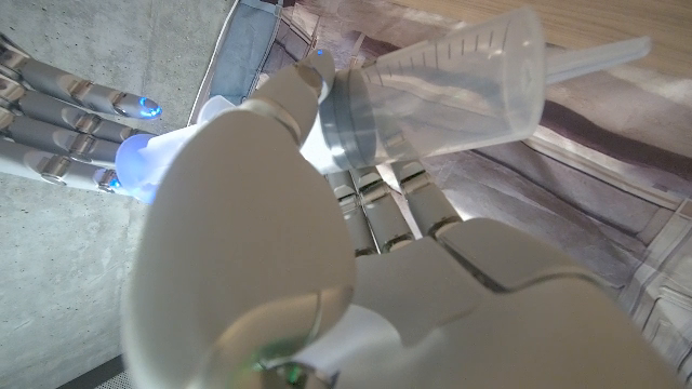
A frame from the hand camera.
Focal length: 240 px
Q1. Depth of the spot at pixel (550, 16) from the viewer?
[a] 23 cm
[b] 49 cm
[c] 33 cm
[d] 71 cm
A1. c

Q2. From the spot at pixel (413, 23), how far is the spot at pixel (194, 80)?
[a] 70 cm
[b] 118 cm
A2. a

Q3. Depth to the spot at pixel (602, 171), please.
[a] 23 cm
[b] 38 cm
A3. b

